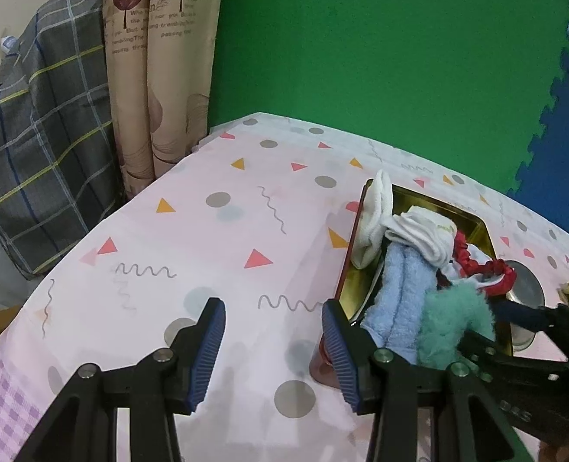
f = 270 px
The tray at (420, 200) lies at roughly 307 mm from the camera.
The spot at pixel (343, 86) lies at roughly 493 mm from the camera.
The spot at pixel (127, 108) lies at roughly 379 mm from the camera.
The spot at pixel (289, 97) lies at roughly 552 mm from the camera.
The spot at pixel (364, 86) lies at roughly 474 mm from the camera.
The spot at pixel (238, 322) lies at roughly 216 mm from the camera.
